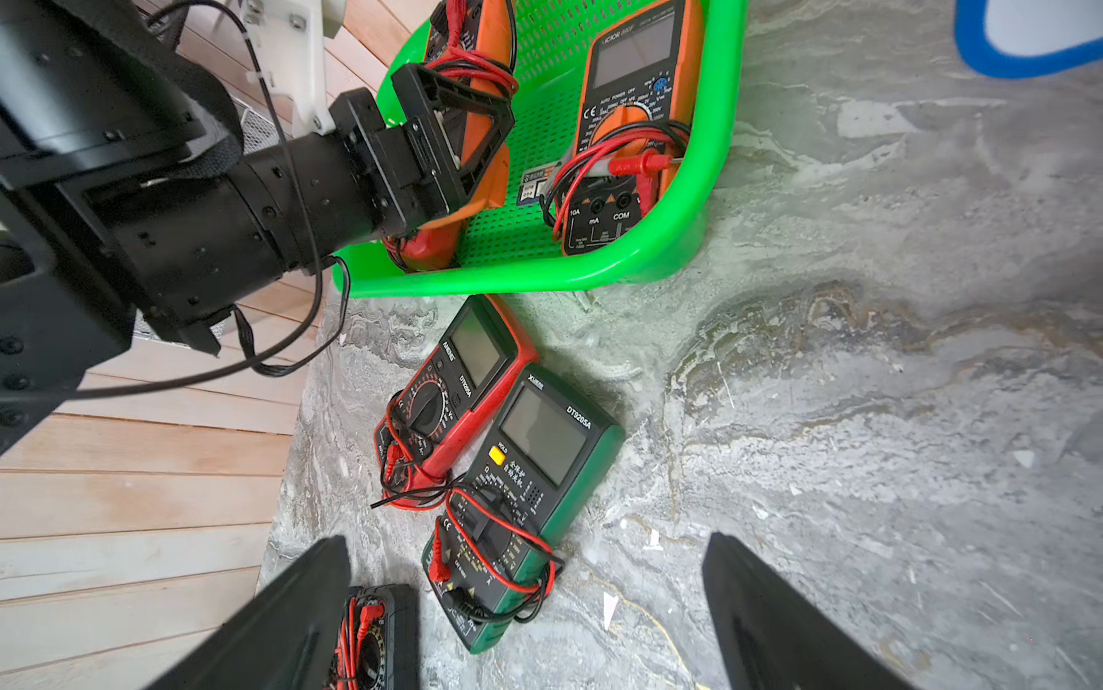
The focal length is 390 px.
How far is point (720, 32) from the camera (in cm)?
16.7
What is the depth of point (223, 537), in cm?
59.5
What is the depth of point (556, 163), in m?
0.353
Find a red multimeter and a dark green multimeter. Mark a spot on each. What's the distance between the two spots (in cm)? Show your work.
Red multimeter: at (438, 413), depth ≈ 33.8 cm
Dark green multimeter: at (553, 441), depth ≈ 25.9 cm
Gap in the image plane ≈ 9.5 cm
Depth gap = 33.8 − 25.9 = 7.9 cm
Distance = √(gap in the image plane² + depth gap²) = √(9.5² + 7.9²) = 12.4 cm
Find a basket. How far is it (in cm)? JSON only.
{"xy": [649, 260], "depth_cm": 17.3}
